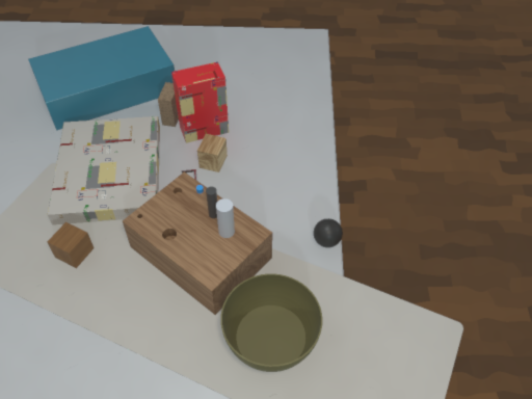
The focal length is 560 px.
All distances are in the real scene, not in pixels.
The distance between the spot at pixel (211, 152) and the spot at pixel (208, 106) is 0.075 meters.
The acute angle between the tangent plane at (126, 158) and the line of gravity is 90 deg.
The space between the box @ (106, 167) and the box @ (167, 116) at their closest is 0.006 meters.
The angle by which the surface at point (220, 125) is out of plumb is 0 deg.
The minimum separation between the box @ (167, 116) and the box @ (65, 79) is 0.032 meters.
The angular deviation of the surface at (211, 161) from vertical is 0 deg.
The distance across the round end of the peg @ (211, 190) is 0.013 meters.
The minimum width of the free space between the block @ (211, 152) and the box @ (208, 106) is 0.028 meters.
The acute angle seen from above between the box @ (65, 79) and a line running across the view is 27 deg.
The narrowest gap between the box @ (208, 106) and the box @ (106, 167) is 0.032 meters.
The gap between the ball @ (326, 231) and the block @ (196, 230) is 0.061 meters.
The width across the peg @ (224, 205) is 0.020 meters.
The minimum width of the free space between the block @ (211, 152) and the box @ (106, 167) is 0.061 meters.
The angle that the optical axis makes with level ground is 51 deg.
